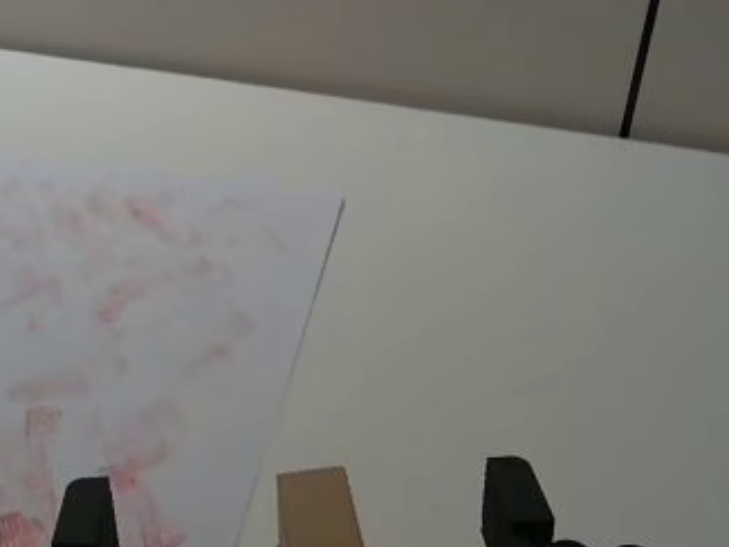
### depth from camera for the point at (368,175)
(Unit: cm) Leave out the unit.
41.8

### depth from camera for the point at (514,285)
(Unit: cm) Leave out the unit.
35.7

### depth from camera for the point at (238,420)
(Unit: cm) Leave out the unit.
29.5

